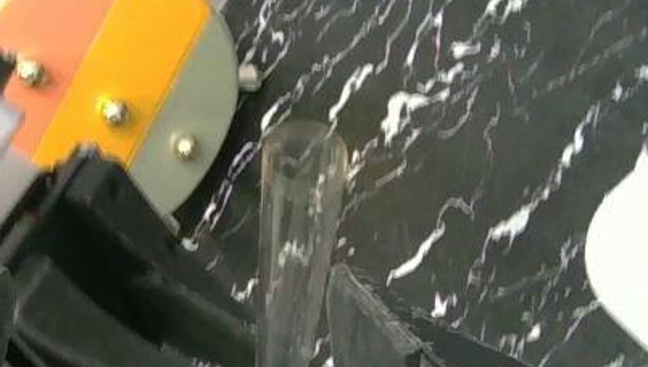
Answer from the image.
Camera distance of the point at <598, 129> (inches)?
Roughly 17.8in.
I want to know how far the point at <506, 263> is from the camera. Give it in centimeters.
About 46.0cm.
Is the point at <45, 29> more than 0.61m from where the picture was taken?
No.
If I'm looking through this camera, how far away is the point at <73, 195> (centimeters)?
23.0cm.
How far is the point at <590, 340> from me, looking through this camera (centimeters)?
I'd estimate 42.0cm.
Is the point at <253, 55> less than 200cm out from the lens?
Yes.
